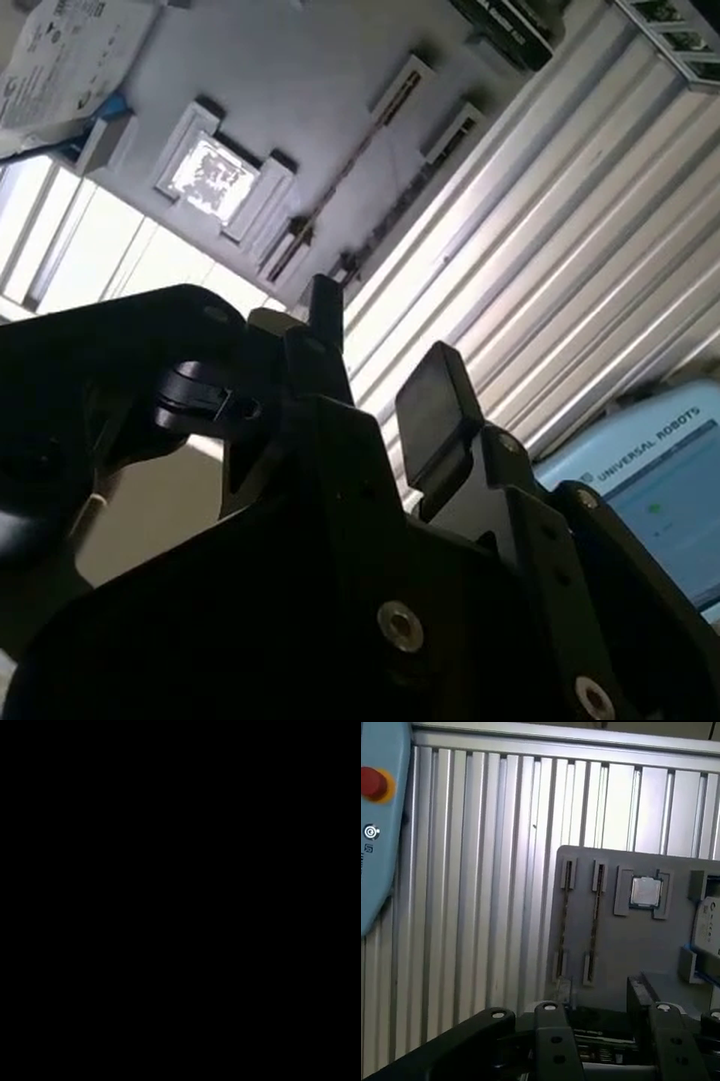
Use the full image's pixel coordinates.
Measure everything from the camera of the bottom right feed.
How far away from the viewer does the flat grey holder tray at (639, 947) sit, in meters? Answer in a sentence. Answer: In camera coordinates, the flat grey holder tray at (639, 947) has a depth of 0.368 m.
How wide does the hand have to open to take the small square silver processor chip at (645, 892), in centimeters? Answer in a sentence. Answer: The small square silver processor chip at (645, 892) is approximately 3.3 cm in width.
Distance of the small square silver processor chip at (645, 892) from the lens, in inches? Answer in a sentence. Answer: The camera is separated from the small square silver processor chip at (645, 892) by 13.8 in.
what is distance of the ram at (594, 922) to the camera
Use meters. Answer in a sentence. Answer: From the lens, the ram at (594, 922) is about 0.362 m away.
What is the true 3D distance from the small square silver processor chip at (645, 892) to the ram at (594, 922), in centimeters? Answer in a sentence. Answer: The ram at (594, 922) lies at a distance from the small square silver processor chip at (645, 892) of about 6.8 cm.
